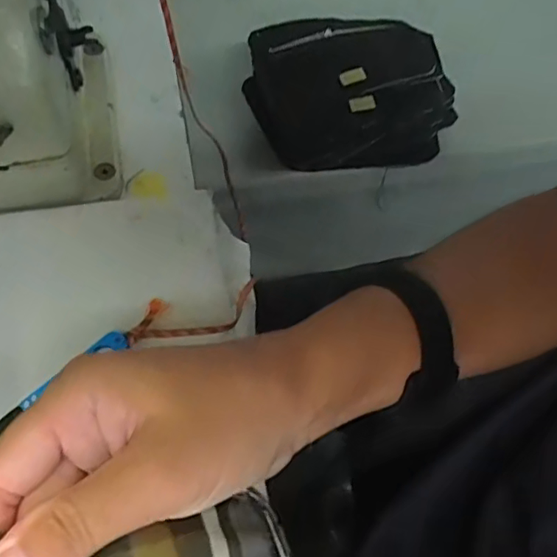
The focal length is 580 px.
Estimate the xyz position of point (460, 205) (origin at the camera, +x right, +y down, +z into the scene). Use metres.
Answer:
(0.271, -0.109, 0.862)

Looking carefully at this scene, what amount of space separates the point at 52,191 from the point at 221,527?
26.8 cm

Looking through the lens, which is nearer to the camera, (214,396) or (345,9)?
(214,396)

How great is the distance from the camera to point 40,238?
0.385m

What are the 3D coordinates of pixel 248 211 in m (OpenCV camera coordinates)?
(-0.039, -0.088, 0.761)

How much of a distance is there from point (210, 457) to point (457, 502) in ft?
1.025

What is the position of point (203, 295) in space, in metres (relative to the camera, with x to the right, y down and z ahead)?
(-0.049, 0.011, 0.377)

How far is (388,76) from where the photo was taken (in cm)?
65.0

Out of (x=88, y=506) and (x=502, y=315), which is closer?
(x=88, y=506)

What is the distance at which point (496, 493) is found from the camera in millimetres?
436

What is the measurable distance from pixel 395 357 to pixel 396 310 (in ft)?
0.072

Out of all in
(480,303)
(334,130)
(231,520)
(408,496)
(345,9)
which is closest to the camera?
(231,520)

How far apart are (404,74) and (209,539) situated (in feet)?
1.909

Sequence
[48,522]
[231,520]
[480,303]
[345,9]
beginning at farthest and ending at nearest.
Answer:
[345,9] > [480,303] > [231,520] > [48,522]

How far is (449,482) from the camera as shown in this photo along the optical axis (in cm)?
44.4

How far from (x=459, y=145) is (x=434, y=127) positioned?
0.039 meters

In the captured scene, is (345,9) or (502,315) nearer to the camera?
(502,315)

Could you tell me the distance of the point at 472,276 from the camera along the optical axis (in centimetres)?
30.1

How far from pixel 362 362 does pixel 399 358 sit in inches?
1.01

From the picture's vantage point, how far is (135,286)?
37.6 centimetres

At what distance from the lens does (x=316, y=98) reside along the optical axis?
652mm

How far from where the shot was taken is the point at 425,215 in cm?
87.1

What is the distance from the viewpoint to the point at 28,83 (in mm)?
318
